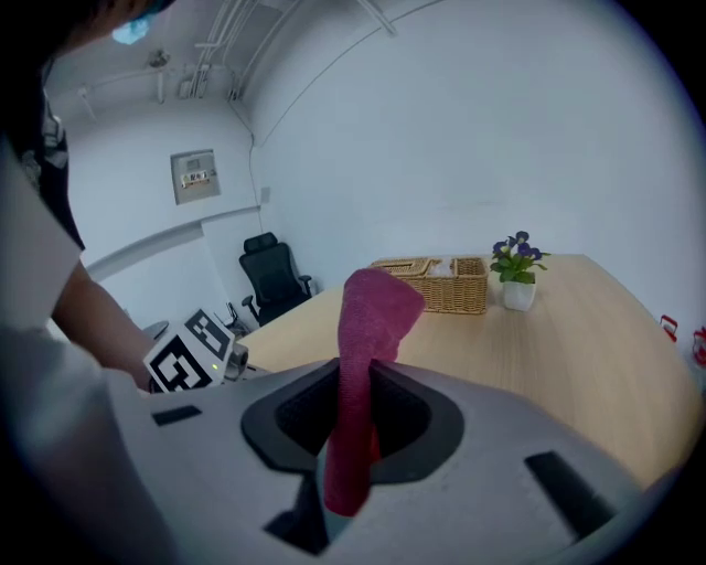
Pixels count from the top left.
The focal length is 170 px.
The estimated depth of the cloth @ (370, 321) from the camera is 112 millimetres.
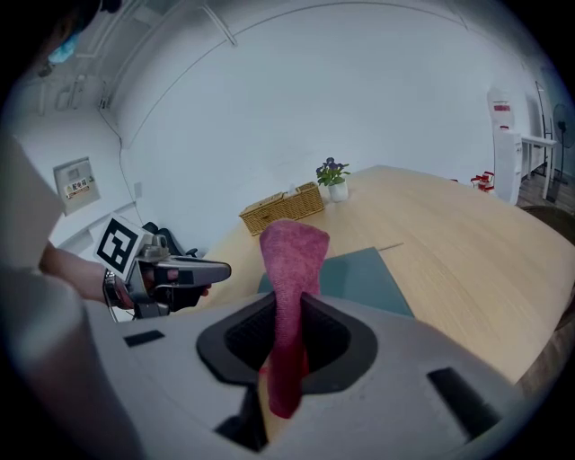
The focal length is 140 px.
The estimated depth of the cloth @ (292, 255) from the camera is 112 millimetres.
